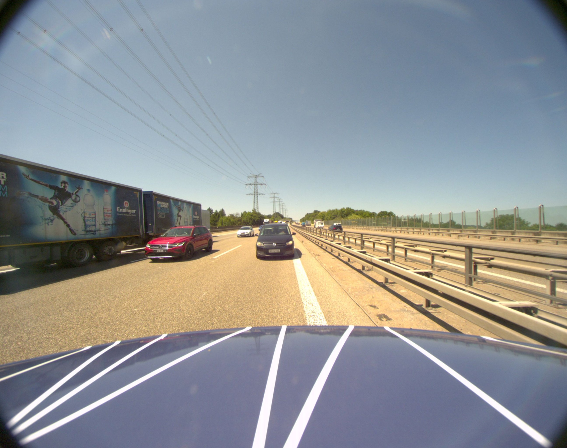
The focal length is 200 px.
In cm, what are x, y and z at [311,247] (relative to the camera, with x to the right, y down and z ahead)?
(172, 141, 1293)

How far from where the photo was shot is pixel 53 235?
7.39 m

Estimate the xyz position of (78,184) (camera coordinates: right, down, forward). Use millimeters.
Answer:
(-8658, -1745, 8355)

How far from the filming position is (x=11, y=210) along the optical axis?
6.26 meters

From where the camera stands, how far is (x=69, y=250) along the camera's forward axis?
800 centimetres

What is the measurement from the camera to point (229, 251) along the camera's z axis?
12688mm

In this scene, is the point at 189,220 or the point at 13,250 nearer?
the point at 13,250

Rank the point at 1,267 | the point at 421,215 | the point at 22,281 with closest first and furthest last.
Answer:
1. the point at 1,267
2. the point at 22,281
3. the point at 421,215

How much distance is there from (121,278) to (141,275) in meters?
0.57

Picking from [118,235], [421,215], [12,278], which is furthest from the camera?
[421,215]

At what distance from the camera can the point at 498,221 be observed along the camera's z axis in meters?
22.6

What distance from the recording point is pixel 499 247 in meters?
16.2

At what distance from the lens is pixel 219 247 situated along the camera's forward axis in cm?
1563

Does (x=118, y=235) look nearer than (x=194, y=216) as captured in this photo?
Yes

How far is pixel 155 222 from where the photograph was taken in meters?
13.3

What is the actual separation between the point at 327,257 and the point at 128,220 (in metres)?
10.9

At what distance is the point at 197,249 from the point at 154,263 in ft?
6.41

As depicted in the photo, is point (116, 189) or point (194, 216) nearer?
point (116, 189)

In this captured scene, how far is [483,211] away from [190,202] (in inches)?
1321

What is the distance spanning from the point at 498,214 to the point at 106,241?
35.4m

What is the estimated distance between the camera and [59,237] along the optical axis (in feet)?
24.9

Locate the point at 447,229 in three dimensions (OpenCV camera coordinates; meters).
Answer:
(23.85, 0.52, 29.24)

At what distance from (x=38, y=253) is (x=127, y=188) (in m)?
5.11
